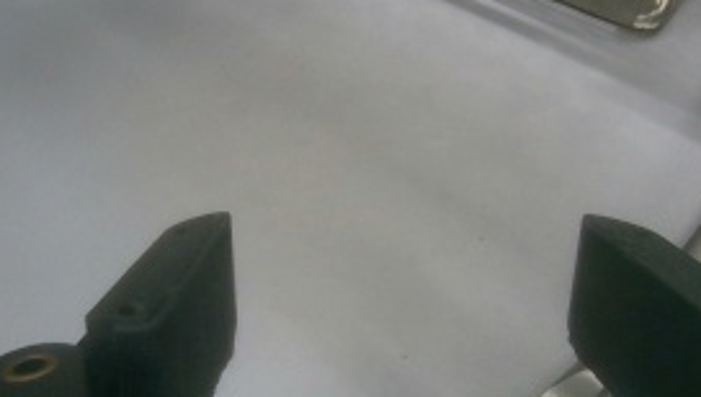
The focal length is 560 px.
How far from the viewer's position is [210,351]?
8.5 centimetres

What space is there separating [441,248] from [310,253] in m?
0.04

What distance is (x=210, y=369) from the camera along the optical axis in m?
0.09

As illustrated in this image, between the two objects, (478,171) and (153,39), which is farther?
(153,39)

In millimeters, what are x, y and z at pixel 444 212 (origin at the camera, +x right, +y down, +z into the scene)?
(33, 5, 196)

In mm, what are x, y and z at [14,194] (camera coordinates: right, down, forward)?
(-137, -1, 227)

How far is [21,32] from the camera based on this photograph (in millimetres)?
283

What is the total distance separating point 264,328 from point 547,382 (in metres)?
0.09

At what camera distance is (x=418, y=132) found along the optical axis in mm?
216

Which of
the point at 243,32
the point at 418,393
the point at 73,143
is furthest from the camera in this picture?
the point at 243,32

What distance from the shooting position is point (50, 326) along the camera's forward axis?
0.19 meters

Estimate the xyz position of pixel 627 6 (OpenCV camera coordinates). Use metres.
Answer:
(0.107, -0.074, 0.216)

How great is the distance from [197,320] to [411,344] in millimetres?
106

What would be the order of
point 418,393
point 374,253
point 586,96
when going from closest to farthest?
point 418,393 < point 374,253 < point 586,96

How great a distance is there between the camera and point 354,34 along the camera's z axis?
250 mm

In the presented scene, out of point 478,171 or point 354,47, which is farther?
point 354,47

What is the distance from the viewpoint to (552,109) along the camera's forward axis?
0.21 metres

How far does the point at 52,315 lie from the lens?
0.640 ft

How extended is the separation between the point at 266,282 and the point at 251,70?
10.2 centimetres

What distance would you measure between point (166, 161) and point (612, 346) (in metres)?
0.18

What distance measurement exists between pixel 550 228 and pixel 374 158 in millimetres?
67

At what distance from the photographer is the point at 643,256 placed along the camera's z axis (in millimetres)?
81
